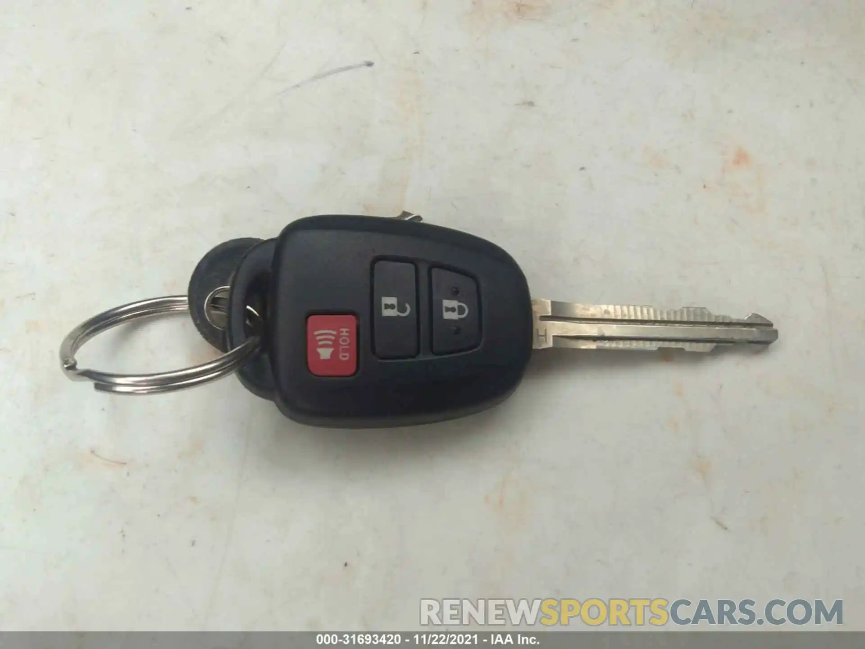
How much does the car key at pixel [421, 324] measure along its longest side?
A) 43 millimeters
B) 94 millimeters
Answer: B)
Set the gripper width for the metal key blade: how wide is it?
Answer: 8 millimeters.
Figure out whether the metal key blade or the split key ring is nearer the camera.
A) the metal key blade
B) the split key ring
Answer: B)
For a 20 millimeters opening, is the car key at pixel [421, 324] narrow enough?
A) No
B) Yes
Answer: A)
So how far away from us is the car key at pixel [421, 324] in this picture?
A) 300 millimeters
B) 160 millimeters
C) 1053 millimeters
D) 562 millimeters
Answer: B)
